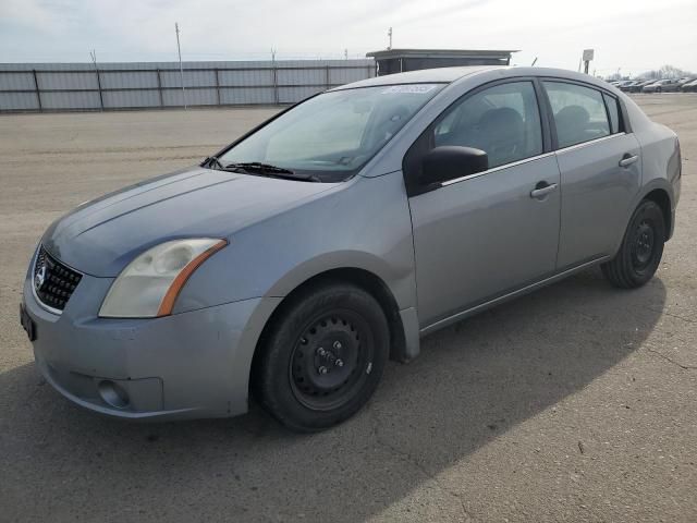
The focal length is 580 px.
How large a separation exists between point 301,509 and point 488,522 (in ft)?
2.33

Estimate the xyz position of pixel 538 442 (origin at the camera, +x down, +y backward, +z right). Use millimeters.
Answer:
(818, -2627, 857)

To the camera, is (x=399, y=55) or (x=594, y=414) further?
(x=399, y=55)

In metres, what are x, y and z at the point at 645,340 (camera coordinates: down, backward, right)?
(0.49, -3.62, 1.84)

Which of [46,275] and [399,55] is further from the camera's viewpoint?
[399,55]

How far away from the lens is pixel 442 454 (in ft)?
8.43

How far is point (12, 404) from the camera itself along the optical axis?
9.84 feet

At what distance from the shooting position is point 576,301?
169 inches

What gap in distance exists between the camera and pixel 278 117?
4.06 metres

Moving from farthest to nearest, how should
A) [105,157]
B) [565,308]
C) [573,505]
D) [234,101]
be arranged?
[234,101]
[105,157]
[565,308]
[573,505]

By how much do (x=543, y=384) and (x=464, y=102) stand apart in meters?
1.59

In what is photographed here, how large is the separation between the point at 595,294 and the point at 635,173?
94 cm

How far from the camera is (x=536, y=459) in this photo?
2.52 m

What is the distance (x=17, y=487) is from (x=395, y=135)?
232cm

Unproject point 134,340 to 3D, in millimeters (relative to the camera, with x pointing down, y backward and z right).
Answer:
(304, -2244, -825)

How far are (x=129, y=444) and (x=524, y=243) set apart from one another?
7.74 ft

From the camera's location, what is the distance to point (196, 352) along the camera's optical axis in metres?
2.31

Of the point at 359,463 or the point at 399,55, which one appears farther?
the point at 399,55

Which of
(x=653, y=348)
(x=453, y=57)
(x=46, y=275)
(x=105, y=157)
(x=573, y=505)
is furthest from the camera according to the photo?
(x=453, y=57)

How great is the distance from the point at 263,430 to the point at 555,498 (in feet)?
4.35

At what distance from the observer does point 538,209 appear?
3.41 m

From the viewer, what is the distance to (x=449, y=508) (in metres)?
2.25

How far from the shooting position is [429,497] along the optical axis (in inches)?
90.8
